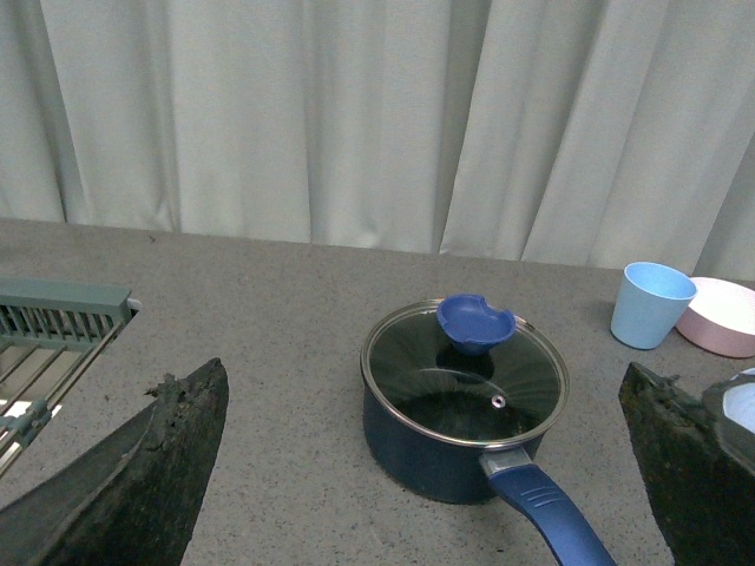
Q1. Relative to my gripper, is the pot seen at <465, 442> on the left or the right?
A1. right

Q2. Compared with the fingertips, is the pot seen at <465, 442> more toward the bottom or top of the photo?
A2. bottom

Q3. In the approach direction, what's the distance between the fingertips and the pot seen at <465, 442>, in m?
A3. 0.145 metres

